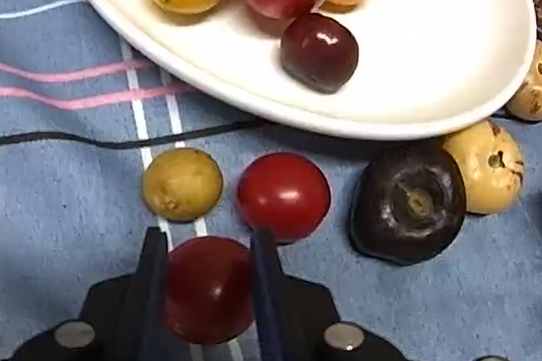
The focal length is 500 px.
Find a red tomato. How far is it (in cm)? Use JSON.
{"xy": [282, 196], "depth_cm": 16.4}
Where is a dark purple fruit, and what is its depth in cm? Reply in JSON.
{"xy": [408, 202], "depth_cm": 16.9}
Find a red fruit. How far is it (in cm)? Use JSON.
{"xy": [209, 289], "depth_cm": 12.3}
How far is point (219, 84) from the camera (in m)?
0.166
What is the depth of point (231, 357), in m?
0.154
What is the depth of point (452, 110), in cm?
19.0
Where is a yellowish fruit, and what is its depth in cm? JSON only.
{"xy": [183, 184], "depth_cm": 16.4}
